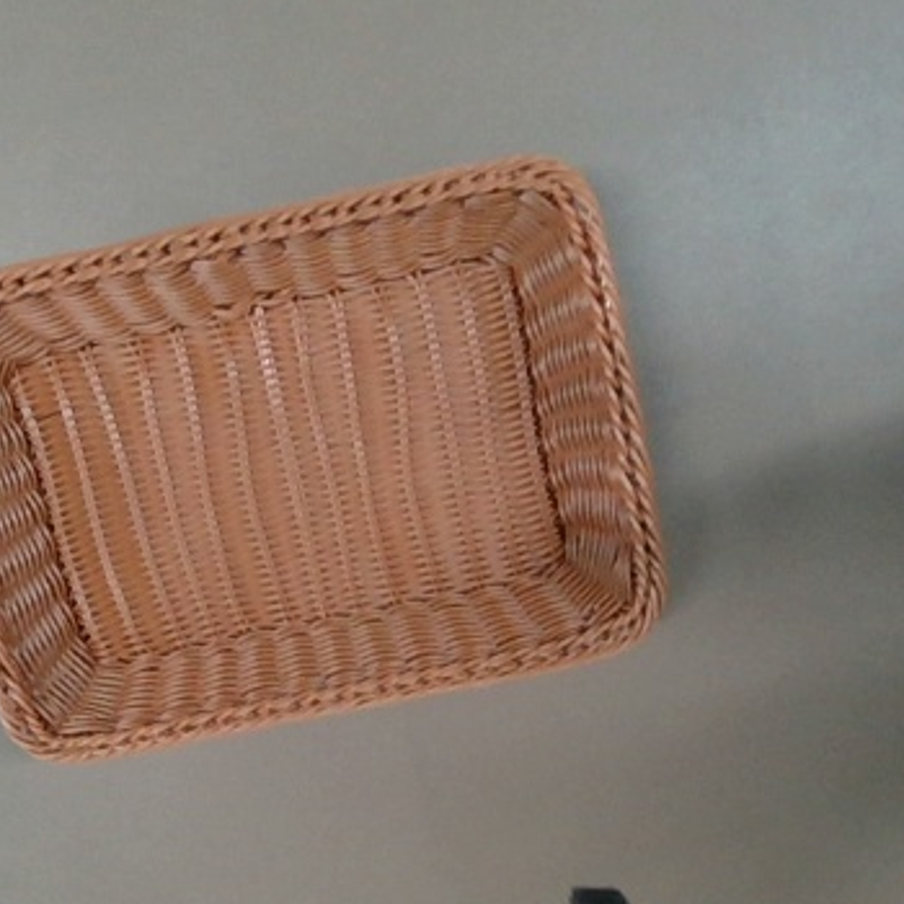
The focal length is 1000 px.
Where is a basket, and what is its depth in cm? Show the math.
Location: (298, 461)
Edge pixels: (233, 220), (339, 705)
Apparent size = √((339 − 233)² + (705 − 220)²) = 496 px
Real size ≈ 24.6 cm
Distance from the camera = focal length × real size ÷ apparent size = 1000 × 24.6 ÷ 496 = 49.6 cm
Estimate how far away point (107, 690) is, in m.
0.549
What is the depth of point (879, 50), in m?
0.516
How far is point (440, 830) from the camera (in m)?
0.588
